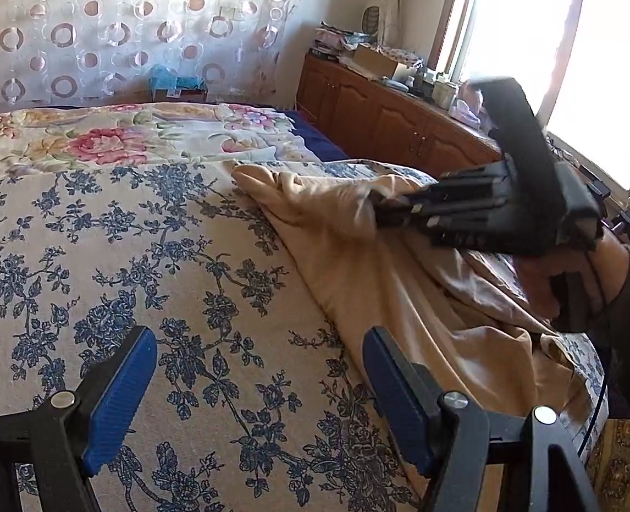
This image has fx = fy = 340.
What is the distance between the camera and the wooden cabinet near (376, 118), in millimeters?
around 1709 mm

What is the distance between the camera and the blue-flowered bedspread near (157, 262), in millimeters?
around 233 mm

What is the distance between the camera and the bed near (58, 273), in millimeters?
around 191 mm

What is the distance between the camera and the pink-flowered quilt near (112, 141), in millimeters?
around 888 mm

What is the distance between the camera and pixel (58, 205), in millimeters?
around 239 mm

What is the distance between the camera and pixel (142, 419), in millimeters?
around 146 mm

